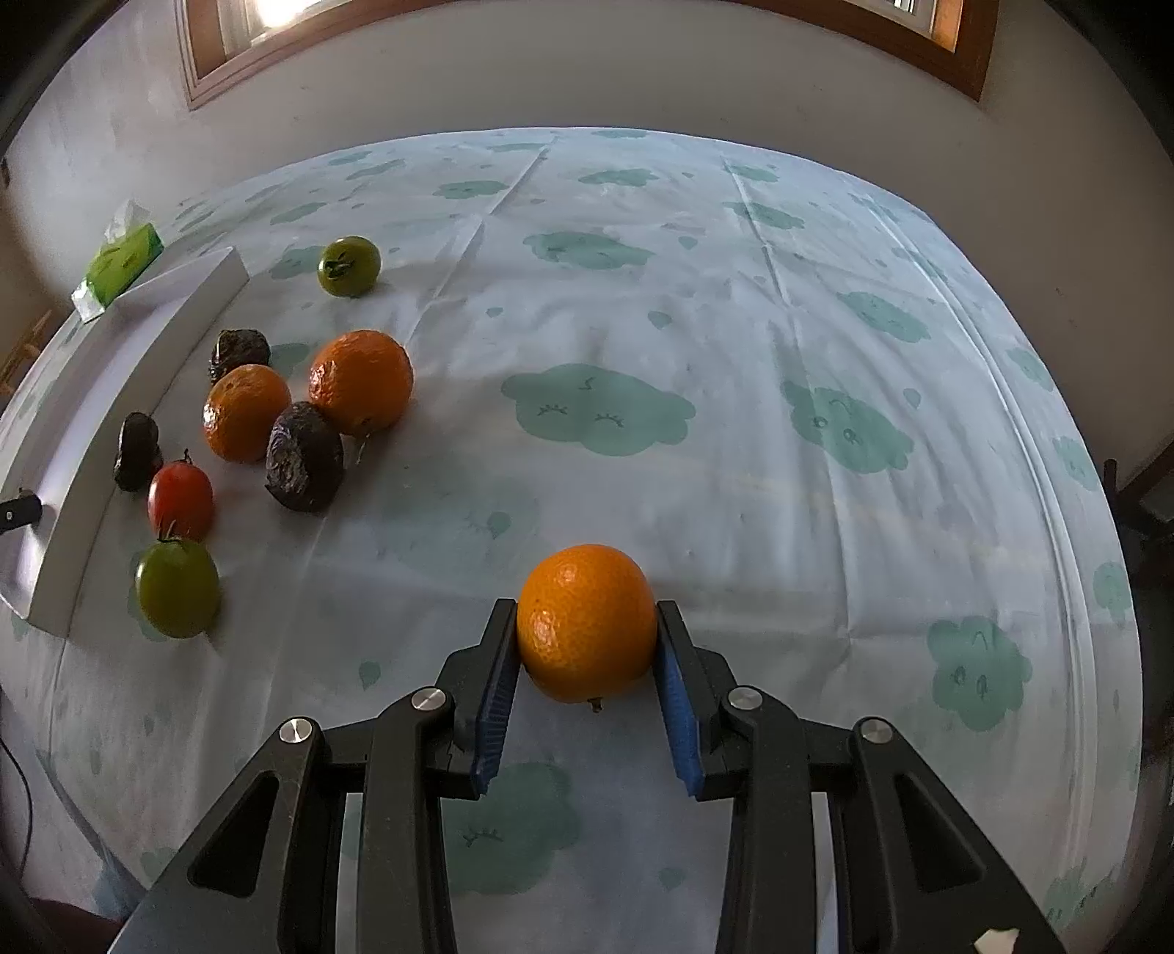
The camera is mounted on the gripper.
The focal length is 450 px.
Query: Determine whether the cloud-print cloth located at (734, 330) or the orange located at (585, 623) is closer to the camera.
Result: The orange.
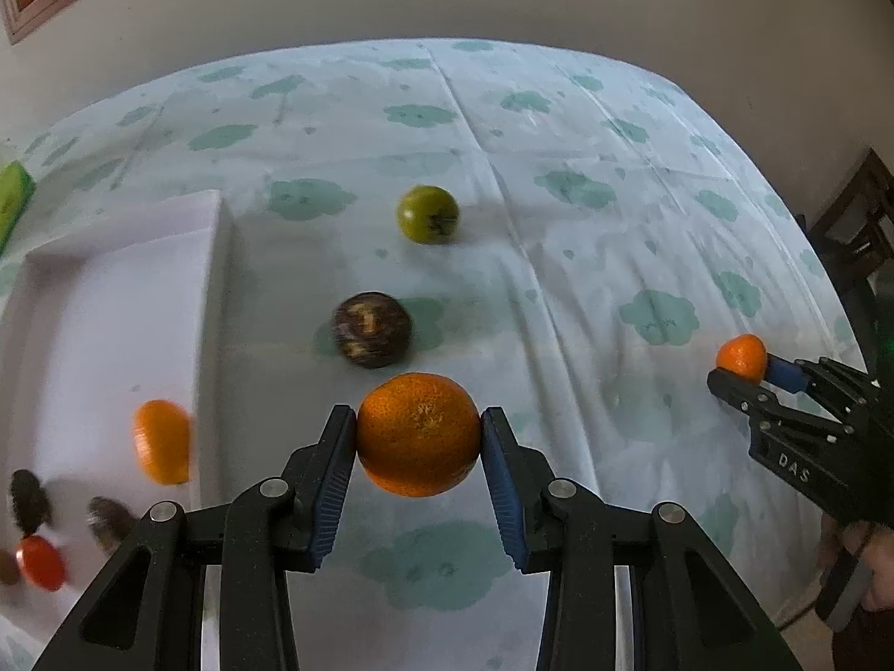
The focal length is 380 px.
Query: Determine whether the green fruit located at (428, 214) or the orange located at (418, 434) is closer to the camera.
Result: The orange.
